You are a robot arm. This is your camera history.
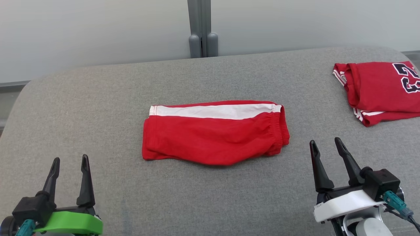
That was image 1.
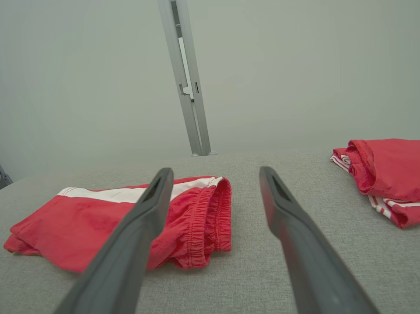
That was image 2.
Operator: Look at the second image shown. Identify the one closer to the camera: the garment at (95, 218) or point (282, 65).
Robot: garment at (95, 218)
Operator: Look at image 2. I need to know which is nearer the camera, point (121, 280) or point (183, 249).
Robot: point (121, 280)
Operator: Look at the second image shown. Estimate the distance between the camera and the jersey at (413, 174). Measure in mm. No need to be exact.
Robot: 277
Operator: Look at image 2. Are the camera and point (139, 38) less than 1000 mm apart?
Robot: Yes
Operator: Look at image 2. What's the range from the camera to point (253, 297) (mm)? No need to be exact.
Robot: 207
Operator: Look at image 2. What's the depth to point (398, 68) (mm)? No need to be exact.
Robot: 625
